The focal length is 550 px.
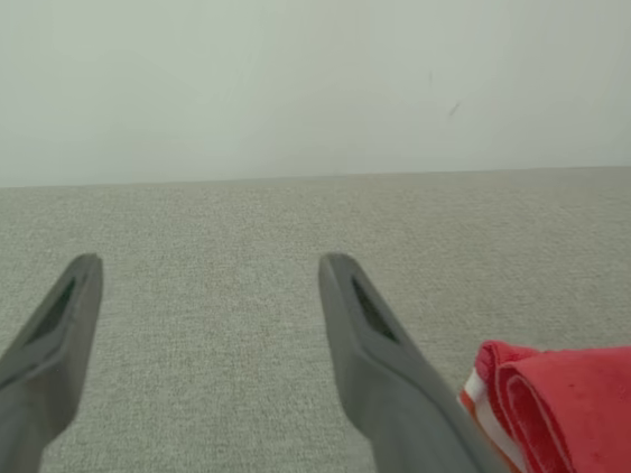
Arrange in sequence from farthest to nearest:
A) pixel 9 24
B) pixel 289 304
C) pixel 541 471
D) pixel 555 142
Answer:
pixel 555 142 > pixel 9 24 > pixel 289 304 > pixel 541 471

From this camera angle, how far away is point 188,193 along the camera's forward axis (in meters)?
0.379

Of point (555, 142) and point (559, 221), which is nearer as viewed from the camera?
point (559, 221)

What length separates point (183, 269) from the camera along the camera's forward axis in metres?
0.287

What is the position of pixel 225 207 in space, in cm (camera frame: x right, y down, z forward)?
(-6.0, -1.9, 35.6)

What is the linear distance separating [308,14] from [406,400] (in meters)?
0.492

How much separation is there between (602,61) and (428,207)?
13.94 inches

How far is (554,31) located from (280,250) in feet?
1.383

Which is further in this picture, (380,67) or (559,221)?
(380,67)

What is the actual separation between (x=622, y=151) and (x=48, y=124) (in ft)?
2.023

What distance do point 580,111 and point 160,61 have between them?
439mm

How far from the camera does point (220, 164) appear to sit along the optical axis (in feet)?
1.851

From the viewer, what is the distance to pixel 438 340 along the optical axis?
256mm

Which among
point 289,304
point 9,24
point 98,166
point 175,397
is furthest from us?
point 98,166

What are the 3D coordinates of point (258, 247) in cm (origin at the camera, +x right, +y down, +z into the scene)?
(-3.3, 0.6, 31.0)

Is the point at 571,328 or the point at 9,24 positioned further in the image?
the point at 9,24

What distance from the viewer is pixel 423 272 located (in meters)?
0.300

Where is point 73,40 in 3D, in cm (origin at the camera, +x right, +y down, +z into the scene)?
(-22.4, -18.3, 47.1)

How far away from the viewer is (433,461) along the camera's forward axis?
0.232 feet

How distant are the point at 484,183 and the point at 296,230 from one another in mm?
165

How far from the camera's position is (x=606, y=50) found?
23.69 inches

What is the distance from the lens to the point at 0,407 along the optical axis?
6.9 centimetres

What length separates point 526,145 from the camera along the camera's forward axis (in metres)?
0.635
